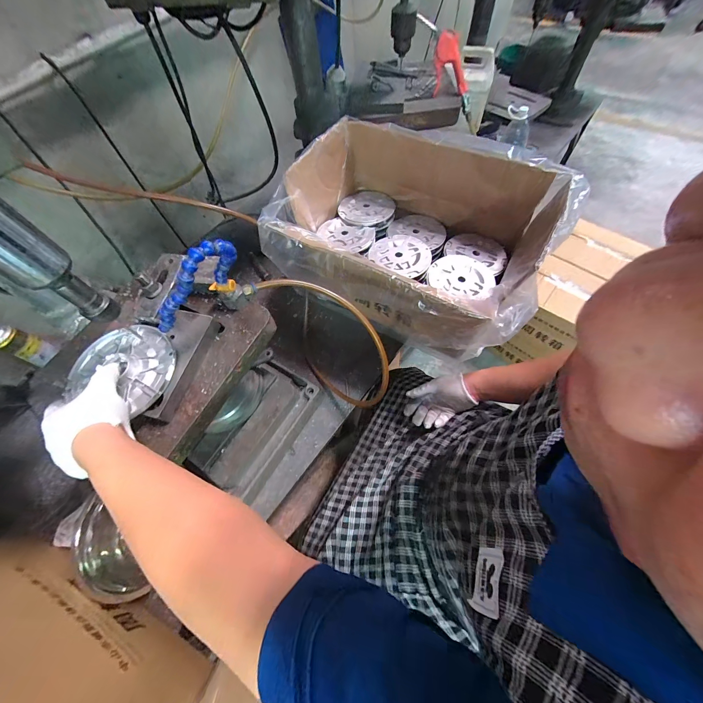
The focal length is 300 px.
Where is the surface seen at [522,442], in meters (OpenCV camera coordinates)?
(0.158, 0.084, 0.273)

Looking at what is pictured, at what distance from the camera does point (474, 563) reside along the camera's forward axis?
0.25m

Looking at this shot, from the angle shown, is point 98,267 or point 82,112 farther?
point 98,267

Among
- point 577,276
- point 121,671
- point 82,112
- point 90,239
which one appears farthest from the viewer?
point 577,276

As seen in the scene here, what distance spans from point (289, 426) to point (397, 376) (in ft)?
1.00

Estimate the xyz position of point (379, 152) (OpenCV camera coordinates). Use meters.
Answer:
(0.064, -0.460, 0.681)

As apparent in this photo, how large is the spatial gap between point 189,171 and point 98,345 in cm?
88.3

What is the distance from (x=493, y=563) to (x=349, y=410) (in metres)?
0.48

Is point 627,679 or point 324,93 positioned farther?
point 324,93

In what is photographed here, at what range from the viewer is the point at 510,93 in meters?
1.17

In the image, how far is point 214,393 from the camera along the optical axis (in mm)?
397

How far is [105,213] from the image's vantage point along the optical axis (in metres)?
0.94

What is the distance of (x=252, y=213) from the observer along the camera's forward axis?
1.08 m

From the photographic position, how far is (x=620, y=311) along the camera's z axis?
0.06 meters

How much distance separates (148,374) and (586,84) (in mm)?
2590

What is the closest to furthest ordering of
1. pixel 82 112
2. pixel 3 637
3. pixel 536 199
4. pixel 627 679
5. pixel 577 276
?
1. pixel 627 679
2. pixel 3 637
3. pixel 536 199
4. pixel 82 112
5. pixel 577 276

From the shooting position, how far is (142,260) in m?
1.07

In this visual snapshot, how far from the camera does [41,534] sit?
58.9 cm

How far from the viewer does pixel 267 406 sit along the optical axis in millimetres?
633

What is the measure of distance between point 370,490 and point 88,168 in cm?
110.4

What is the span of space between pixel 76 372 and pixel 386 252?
574 mm

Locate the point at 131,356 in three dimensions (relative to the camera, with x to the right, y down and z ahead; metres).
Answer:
(-0.293, 0.007, 0.393)
